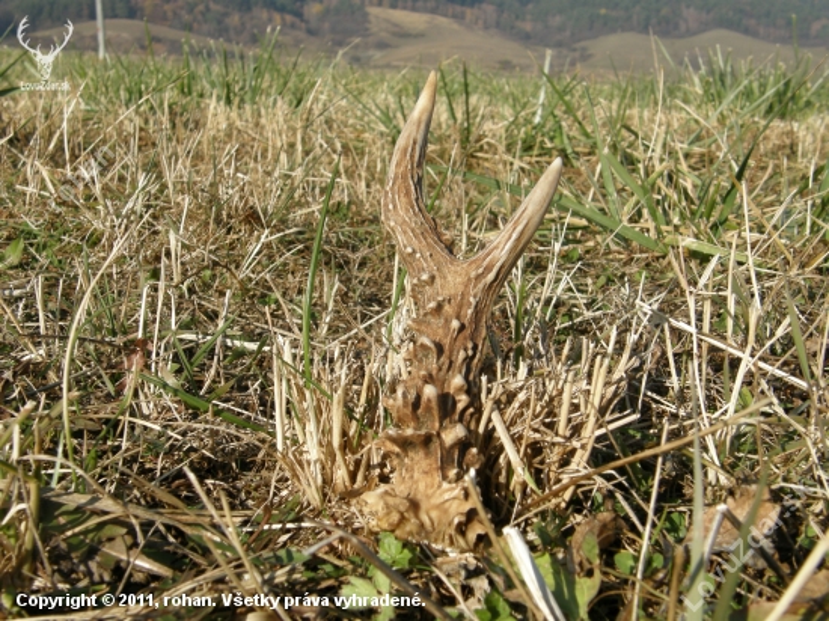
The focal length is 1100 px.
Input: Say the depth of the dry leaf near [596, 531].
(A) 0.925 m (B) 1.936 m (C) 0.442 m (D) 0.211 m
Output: (C) 0.442 m
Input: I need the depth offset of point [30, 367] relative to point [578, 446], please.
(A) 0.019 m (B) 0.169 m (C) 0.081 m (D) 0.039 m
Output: (C) 0.081 m
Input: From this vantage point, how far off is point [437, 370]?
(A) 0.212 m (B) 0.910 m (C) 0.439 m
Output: (C) 0.439 m
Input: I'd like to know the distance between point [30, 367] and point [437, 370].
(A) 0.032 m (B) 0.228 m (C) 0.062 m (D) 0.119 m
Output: (B) 0.228 m
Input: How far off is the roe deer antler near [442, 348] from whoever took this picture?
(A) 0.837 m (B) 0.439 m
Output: (B) 0.439 m
